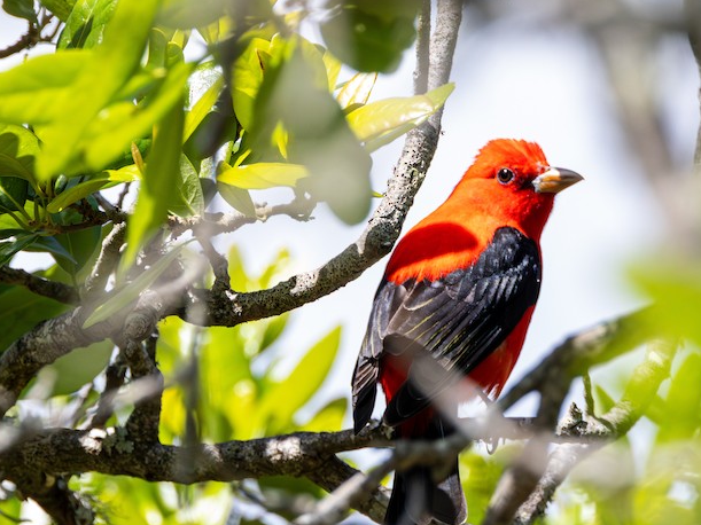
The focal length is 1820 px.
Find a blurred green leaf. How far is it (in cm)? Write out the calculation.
Pixel: (157, 181)
Opposite edges: (125, 268), (178, 87)
Apparent size = sqrt((178 - 125)^2 + (268 - 87)^2) = 189 px
Actual size ≈ 6.5 cm
Distance from the camera = focal length * actual size / apparent size = 1820 * 6.5 / 189 = 62.6 cm
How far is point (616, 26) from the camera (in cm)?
62.6
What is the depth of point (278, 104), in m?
0.69
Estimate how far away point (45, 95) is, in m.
0.63
